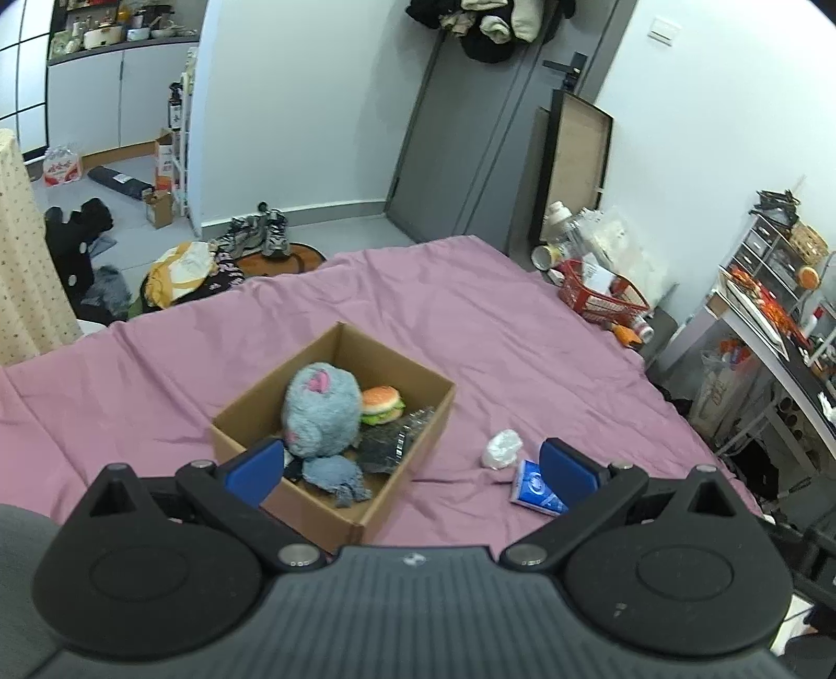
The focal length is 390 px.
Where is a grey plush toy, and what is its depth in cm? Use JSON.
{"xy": [322, 413], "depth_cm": 35.4}
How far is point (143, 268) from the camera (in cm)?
111.1
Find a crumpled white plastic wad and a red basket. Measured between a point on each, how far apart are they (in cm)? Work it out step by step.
Crumpled white plastic wad: at (502, 448), depth ~ 40.8 cm
Red basket: at (601, 298), depth ~ 70.3 cm
Difference in the image plane ~ 34.6 cm
Depth difference = 70.3 - 40.8 = 29.5 cm
Distance = sqrt(difference in the image plane**2 + depth difference**2) = sqrt(34.6**2 + 29.5**2) = 45.5 cm
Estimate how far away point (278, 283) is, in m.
0.56
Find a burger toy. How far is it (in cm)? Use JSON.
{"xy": [383, 405], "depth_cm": 39.7}
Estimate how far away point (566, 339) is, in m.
0.66
